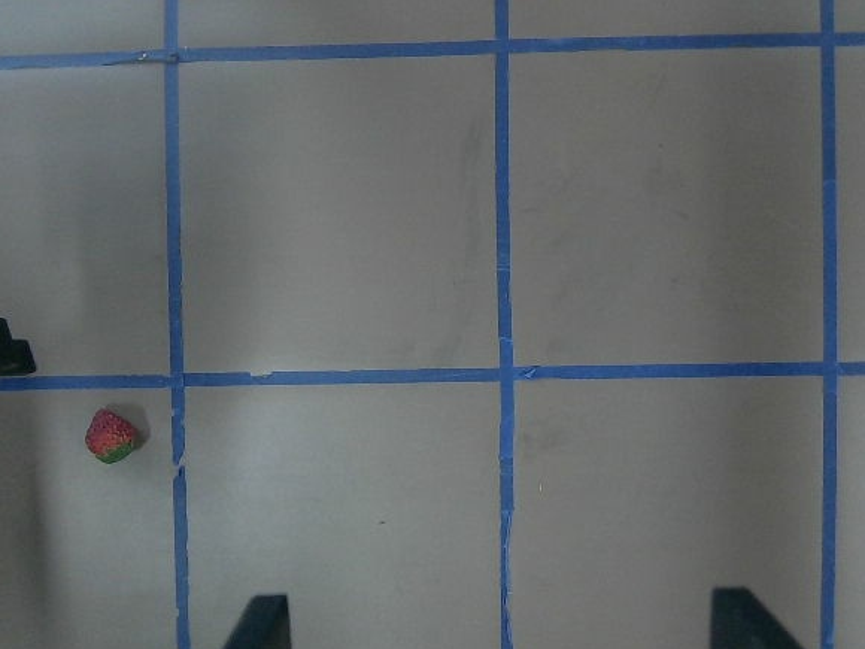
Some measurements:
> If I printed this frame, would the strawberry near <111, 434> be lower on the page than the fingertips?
No.
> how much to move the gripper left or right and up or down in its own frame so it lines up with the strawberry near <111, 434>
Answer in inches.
9.8 inches left / 1.2 inches down.
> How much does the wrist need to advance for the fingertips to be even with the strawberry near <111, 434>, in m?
0.322 metres.
